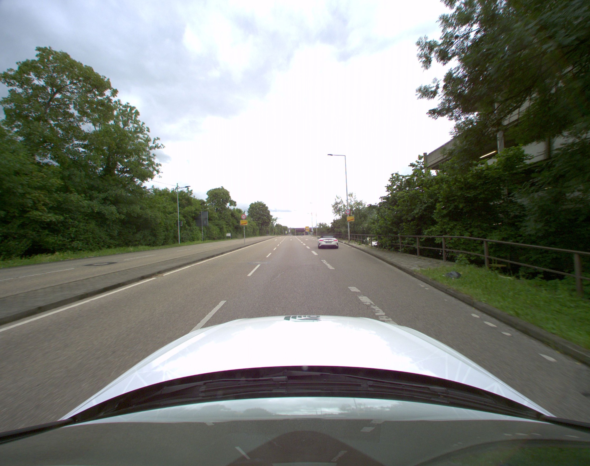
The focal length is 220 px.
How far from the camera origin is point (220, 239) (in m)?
47.5

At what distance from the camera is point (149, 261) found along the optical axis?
12413 mm

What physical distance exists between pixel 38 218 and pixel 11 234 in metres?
1.34

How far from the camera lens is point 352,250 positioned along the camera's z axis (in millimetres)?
17986

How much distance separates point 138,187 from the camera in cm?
1965

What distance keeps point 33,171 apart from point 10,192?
427 centimetres

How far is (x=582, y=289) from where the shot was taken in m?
5.32

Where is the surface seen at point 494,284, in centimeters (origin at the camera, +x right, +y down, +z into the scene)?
(468, 125, 529)

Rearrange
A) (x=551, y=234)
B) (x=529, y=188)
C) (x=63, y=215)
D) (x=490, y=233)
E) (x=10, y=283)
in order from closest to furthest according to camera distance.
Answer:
(x=529, y=188)
(x=10, y=283)
(x=551, y=234)
(x=490, y=233)
(x=63, y=215)

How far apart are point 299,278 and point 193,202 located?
3681cm

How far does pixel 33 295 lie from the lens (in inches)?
200

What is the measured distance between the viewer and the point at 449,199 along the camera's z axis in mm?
10243

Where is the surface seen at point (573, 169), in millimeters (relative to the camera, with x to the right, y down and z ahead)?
(6841, -1531, 5515)

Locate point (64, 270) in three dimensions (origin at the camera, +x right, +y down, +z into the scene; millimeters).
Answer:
(-10177, 1657, 9597)

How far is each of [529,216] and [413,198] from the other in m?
5.30

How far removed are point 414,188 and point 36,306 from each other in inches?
621

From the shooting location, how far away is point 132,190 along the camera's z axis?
2287 cm

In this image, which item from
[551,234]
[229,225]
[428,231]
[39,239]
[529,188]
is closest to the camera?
[529,188]

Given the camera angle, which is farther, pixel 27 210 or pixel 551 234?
pixel 27 210

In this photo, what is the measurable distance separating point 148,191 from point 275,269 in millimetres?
23950

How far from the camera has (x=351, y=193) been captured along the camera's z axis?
128 feet

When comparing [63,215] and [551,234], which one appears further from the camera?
[63,215]
